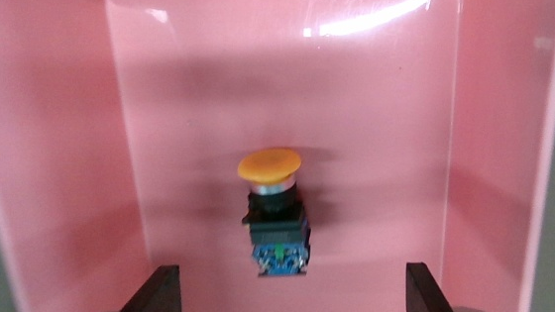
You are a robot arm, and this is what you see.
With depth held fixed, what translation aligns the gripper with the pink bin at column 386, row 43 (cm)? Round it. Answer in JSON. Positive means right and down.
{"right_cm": 5, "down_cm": -10}

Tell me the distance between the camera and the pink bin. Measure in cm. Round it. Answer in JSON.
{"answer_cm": 23}

